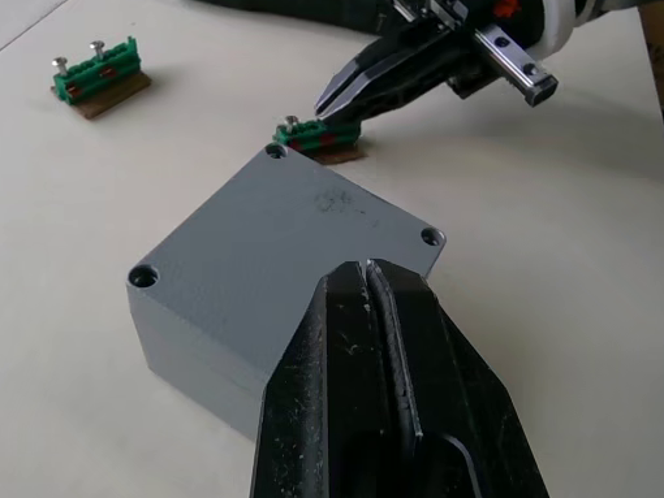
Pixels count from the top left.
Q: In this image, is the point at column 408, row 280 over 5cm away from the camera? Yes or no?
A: yes
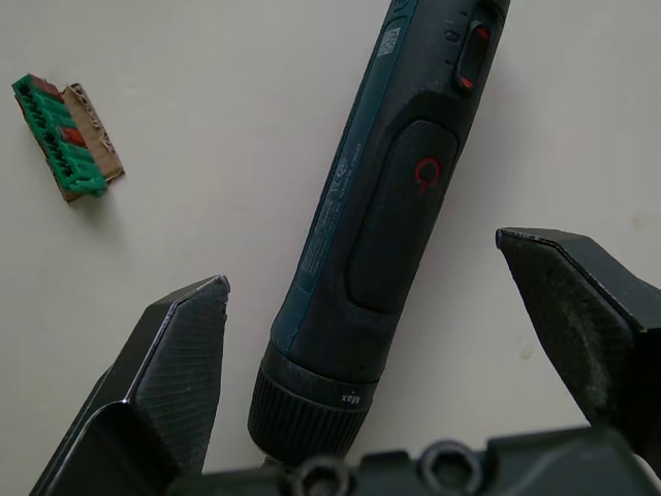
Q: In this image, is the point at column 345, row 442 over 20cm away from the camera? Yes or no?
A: no
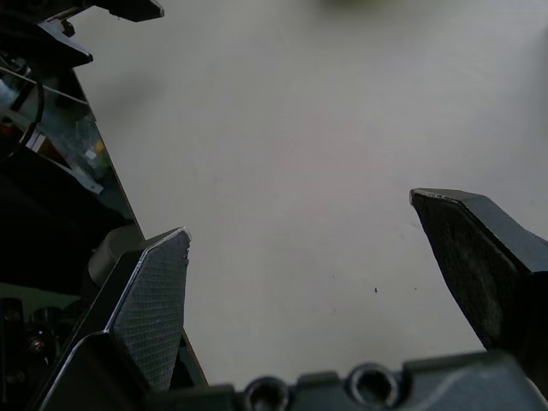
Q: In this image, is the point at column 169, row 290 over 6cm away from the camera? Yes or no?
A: yes
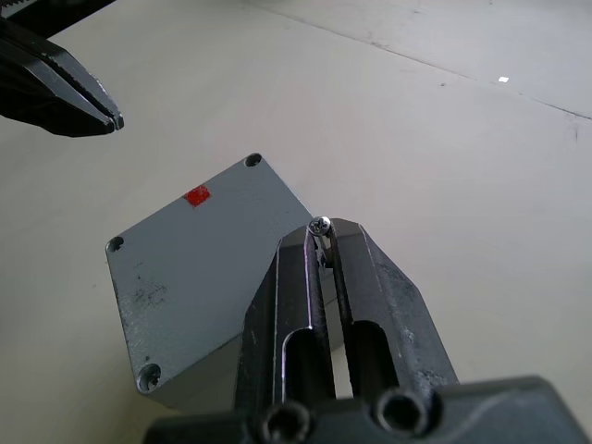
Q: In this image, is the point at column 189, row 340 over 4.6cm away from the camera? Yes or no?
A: yes
